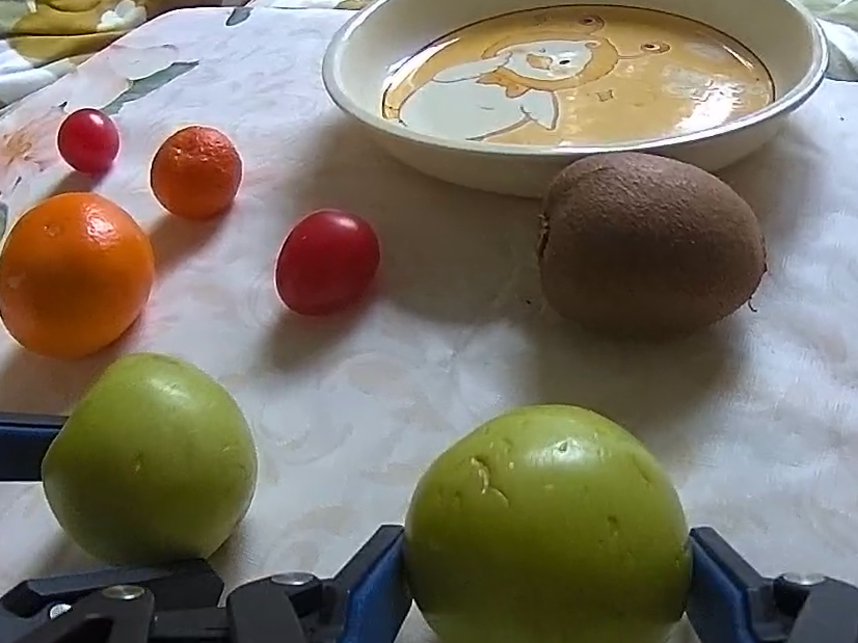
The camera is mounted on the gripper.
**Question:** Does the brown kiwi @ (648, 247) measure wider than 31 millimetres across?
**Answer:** yep

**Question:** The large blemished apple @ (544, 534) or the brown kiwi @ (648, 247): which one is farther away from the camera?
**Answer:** the brown kiwi

